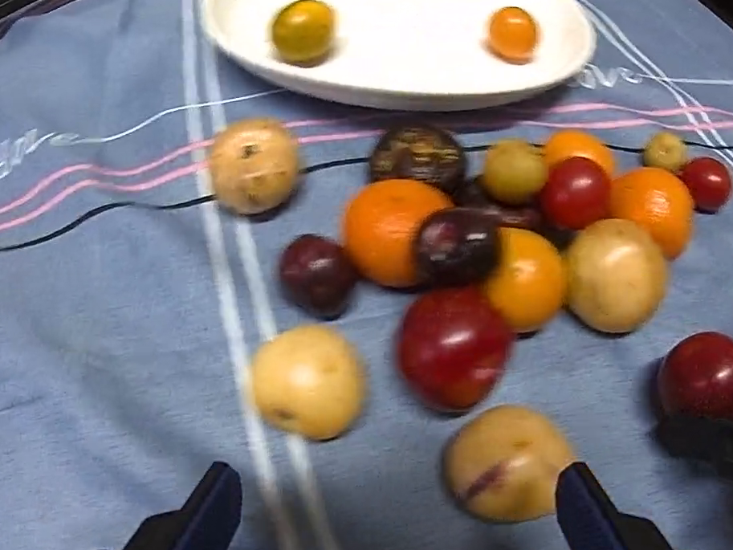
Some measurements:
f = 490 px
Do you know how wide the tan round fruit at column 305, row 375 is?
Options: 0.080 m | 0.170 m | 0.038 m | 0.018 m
0.038 m
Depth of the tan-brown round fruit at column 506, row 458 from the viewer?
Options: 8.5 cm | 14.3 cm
14.3 cm
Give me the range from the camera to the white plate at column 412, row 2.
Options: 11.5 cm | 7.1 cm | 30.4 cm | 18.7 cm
30.4 cm
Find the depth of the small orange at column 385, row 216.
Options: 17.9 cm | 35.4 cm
17.9 cm
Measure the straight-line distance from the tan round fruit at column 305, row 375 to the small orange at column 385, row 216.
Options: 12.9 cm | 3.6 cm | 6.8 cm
6.8 cm
